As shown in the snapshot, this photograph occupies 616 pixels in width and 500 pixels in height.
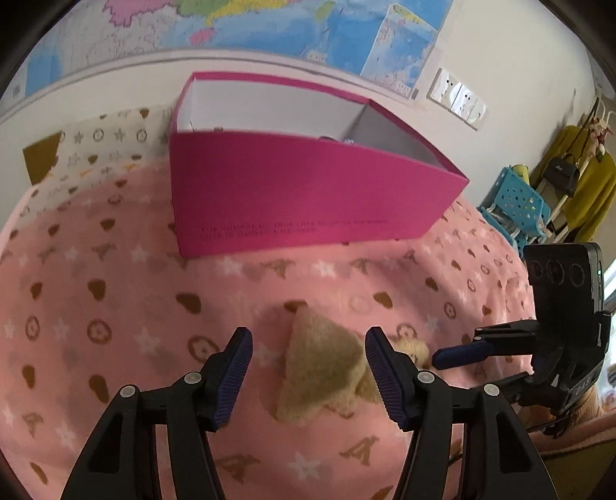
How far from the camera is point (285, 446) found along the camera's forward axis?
0.109 m

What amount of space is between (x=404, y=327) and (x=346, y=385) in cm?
9.2

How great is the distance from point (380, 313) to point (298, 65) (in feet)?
1.250

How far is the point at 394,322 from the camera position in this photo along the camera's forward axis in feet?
0.628

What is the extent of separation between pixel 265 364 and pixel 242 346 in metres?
0.047

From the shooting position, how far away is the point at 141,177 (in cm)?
21.5

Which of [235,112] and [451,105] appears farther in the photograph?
[451,105]

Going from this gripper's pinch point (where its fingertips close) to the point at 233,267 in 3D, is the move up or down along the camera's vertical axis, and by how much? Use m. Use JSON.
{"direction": "up", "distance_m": 0.037}

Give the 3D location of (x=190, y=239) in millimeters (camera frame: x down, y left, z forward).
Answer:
(-22, 87, 158)

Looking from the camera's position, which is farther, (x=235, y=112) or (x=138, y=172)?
(x=235, y=112)

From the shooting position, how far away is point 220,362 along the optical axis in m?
0.084

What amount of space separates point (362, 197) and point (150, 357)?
19.4cm

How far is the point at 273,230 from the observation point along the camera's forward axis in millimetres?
184

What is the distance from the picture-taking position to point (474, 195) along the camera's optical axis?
2.365 feet

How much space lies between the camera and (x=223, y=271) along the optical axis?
0.571 feet

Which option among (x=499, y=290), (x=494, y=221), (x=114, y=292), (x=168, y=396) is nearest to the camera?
(x=168, y=396)

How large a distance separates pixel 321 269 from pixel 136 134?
1.082 ft

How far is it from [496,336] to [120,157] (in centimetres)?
49.7

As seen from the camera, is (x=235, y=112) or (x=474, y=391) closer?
(x=474, y=391)

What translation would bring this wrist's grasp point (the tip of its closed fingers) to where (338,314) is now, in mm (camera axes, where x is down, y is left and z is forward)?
(0, -24, 50)

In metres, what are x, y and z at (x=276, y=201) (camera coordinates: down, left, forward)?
(-0.047, 0.022, 0.159)

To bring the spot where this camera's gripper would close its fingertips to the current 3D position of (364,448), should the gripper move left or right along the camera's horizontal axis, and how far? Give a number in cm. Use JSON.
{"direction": "right", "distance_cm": 3.6}

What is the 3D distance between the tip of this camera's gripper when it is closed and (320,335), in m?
0.008

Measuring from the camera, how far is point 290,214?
0.572 ft

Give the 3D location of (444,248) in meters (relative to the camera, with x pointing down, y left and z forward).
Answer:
(-0.030, -0.191, 0.294)

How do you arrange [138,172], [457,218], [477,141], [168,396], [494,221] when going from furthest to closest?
[494,221] → [477,141] → [457,218] → [138,172] → [168,396]

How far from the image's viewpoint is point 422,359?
0.161 meters
